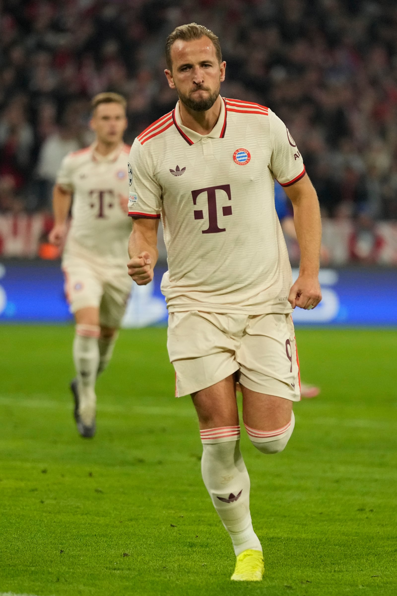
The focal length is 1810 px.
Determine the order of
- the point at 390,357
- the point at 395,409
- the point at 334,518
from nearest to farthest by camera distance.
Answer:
the point at 334,518 < the point at 395,409 < the point at 390,357

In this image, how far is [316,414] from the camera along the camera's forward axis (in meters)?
16.8

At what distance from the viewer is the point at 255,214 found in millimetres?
8148

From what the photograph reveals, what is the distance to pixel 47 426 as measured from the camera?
1544cm

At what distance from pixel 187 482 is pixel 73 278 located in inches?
166

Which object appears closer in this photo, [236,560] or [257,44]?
[236,560]

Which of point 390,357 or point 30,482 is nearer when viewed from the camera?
point 30,482

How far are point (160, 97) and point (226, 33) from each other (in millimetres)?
4871

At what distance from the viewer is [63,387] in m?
19.8

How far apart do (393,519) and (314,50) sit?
32882 millimetres

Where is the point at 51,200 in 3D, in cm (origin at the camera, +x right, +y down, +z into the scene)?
(-260, -172, 3203)

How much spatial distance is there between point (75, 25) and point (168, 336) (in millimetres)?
32825

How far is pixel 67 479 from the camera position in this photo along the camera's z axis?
1147 centimetres

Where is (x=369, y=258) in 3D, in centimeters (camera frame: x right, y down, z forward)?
(303, -70, 3212)

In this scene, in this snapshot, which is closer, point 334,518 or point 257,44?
point 334,518

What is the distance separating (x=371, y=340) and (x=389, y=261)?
4.10m

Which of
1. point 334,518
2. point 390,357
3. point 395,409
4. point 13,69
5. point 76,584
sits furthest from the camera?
point 13,69

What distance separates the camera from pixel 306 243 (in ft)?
26.4

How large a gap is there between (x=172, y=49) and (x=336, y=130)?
30.9 metres

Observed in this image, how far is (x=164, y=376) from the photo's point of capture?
2147 cm

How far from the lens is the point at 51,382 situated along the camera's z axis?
66.8 ft

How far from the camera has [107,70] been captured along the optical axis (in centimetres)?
3847

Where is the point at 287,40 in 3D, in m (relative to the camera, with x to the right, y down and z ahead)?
(2.05, -5.94, 41.97)
